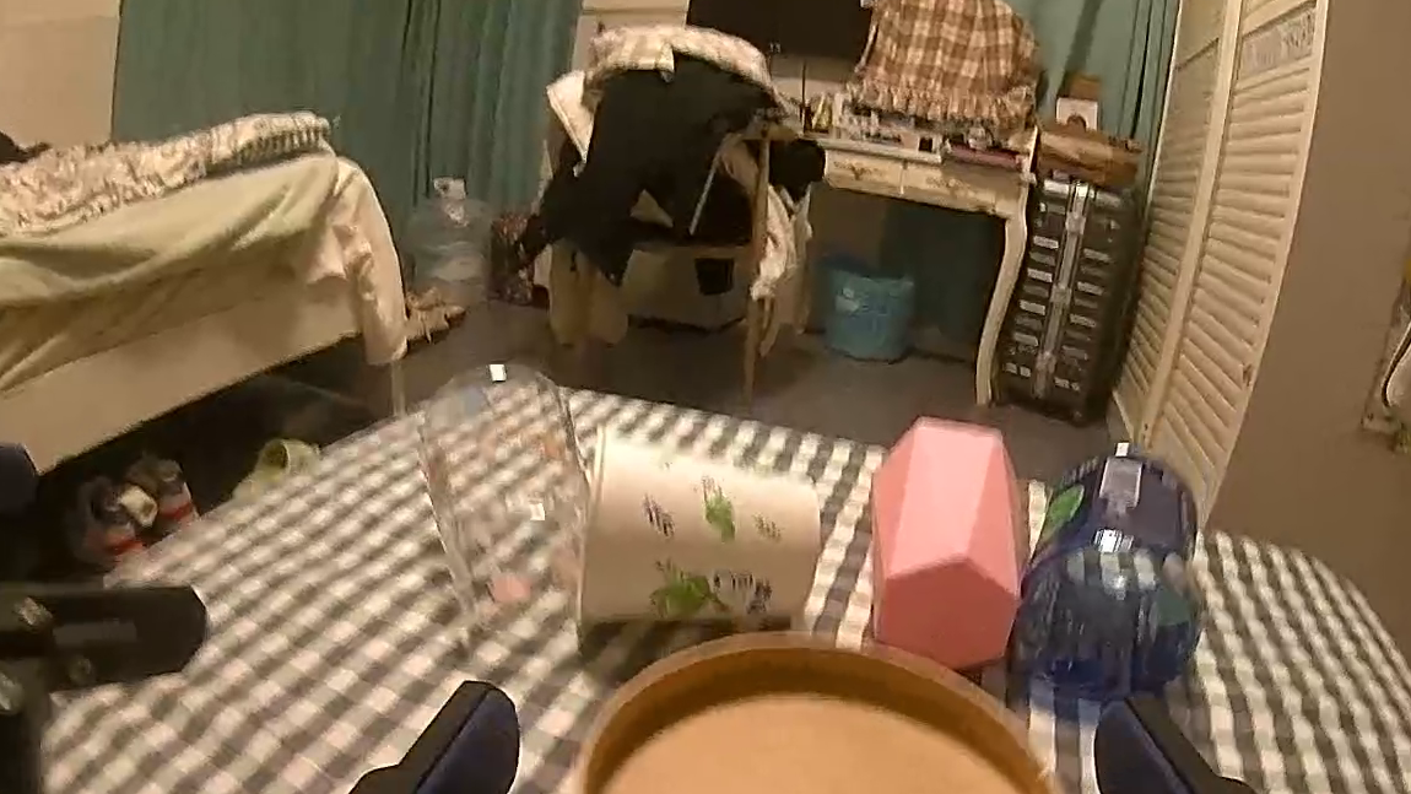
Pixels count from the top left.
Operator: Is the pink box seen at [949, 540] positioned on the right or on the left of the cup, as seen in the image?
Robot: Right.
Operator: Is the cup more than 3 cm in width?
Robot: Yep.
